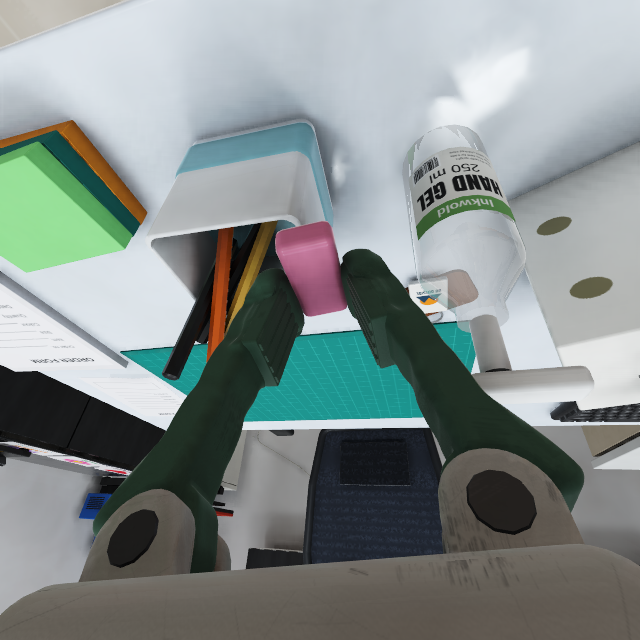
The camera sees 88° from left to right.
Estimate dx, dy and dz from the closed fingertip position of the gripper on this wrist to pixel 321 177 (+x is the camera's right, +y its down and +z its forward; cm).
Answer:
(0.0, -8.0, 7.7)

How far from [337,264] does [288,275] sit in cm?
1.8

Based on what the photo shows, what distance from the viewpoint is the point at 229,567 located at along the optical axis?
2.89 inches

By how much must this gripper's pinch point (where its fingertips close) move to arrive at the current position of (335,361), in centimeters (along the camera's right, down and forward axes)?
(2.2, 7.1, 33.8)

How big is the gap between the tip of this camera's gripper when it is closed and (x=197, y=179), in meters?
0.112

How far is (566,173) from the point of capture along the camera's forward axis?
0.741 feet

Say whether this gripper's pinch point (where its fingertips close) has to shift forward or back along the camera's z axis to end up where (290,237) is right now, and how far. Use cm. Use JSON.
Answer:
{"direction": "back", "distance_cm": 2.7}

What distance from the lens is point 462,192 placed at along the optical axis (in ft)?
0.538

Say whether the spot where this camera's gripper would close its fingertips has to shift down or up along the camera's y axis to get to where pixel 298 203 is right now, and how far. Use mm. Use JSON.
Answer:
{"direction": "up", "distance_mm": 45}

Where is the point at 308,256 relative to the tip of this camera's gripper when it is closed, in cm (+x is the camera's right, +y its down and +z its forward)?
(-0.4, -0.9, -2.5)

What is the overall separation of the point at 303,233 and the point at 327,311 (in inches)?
1.63

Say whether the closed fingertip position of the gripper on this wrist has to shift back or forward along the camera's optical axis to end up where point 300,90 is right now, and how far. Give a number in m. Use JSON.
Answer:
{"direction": "forward", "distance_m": 0.058}

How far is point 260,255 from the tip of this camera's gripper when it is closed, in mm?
88

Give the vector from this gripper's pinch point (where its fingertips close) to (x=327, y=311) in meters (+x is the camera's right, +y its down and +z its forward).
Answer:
(0.003, 0.008, 0.005)

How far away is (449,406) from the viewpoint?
0.068 meters

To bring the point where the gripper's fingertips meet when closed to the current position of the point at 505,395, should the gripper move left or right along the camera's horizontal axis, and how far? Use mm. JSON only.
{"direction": "right", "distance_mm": 71}

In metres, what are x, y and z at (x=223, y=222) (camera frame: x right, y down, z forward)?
(-0.046, -0.047, 0.159)

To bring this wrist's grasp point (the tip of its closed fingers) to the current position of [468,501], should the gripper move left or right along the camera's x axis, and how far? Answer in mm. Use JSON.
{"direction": "right", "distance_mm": 22}

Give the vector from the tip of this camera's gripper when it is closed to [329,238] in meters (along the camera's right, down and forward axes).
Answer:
(0.002, -0.014, -0.029)
